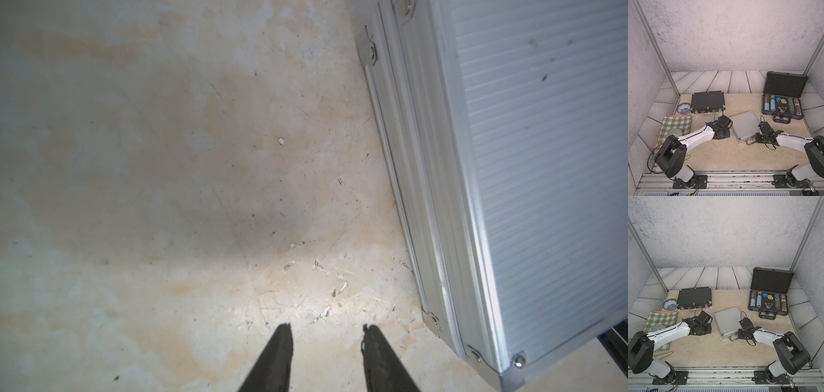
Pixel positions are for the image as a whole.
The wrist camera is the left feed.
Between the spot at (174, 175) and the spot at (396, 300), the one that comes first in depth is the spot at (174, 175).
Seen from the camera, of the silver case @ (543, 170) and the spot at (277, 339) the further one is the silver case @ (543, 170).
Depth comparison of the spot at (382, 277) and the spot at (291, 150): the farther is the spot at (382, 277).
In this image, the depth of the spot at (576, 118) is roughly 107 mm.
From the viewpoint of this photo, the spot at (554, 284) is 115 mm away.
